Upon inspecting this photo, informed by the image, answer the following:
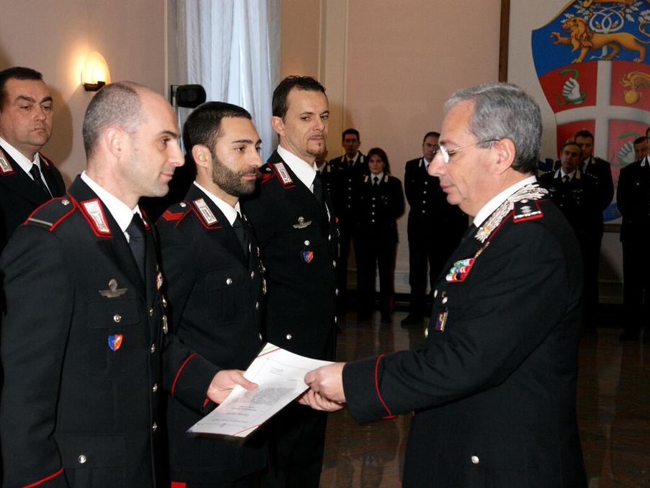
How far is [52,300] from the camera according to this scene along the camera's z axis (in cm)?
164

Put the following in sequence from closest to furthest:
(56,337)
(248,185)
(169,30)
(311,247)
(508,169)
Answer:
(56,337)
(508,169)
(248,185)
(311,247)
(169,30)

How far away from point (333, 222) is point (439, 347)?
1.57 meters

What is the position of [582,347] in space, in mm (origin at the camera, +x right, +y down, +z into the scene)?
(2286, 922, 6803)

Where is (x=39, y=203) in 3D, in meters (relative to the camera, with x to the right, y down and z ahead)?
(-1.34, -0.19, 3.61)

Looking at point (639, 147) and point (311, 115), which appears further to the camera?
point (639, 147)

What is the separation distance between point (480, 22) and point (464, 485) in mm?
8047

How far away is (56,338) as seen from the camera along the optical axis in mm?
1635

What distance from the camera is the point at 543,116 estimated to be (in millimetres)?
8872

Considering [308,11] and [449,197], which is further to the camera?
[308,11]

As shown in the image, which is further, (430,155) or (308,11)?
(308,11)

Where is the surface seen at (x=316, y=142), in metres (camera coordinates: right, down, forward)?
(-0.04, -0.43, 3.27)

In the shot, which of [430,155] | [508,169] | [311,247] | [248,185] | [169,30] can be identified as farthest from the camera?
[430,155]

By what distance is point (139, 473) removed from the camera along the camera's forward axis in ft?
5.92

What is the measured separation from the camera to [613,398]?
5175 millimetres

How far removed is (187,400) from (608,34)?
26.4 feet

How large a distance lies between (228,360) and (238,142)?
30.8 inches

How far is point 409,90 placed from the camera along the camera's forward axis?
9.21 m

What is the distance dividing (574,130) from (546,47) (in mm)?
1032

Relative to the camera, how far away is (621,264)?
868cm

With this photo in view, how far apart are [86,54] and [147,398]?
12.5ft

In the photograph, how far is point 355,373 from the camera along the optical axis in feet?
6.29

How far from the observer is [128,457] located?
1783mm
